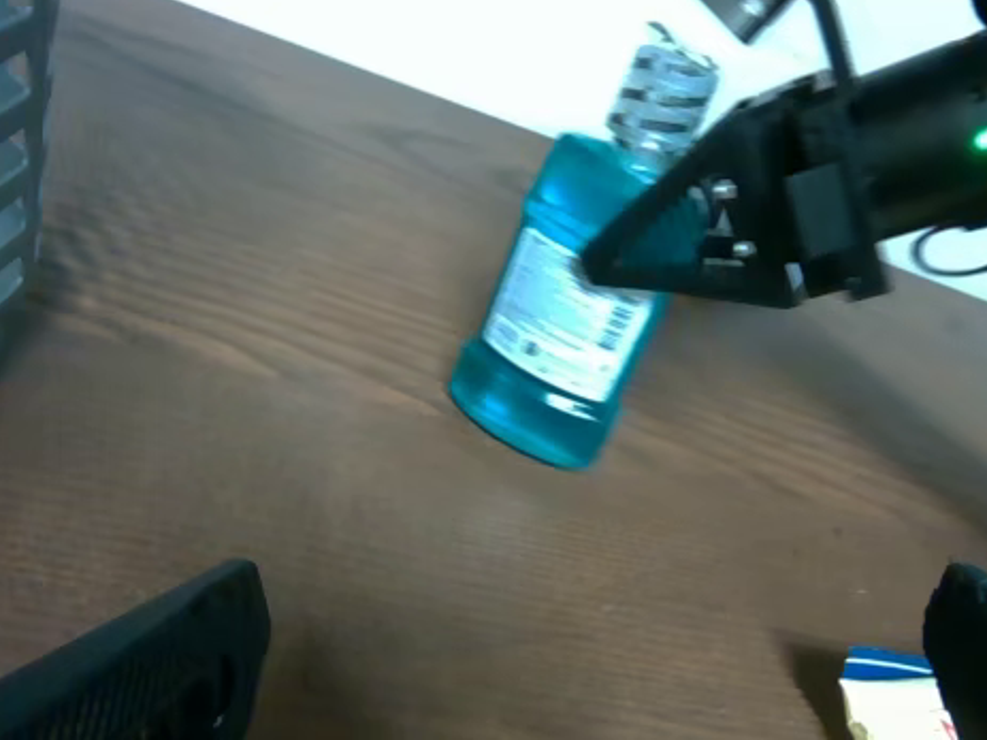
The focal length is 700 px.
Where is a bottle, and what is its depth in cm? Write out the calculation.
Pixel: (553, 352)
Edge pixels: (514, 446), (682, 47)
Span in pixels = √((682 - 514)² + (446 - 47)²) = 433 px
True span ≈ 17.3 cm
Depth = focal length × true span / span in pixels = 700 × 17.3 / 433 = 28.0 cm
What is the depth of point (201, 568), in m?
0.226
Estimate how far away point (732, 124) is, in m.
0.212
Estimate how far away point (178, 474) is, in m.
0.246
